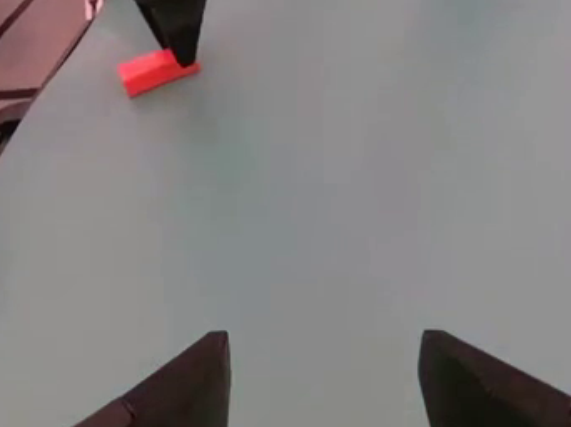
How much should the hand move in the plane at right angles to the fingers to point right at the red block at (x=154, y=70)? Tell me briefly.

Shift it 99 millimetres to the left and 47 millimetres up.

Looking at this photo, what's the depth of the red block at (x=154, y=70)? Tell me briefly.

The red block at (x=154, y=70) sits about 399 millimetres away.

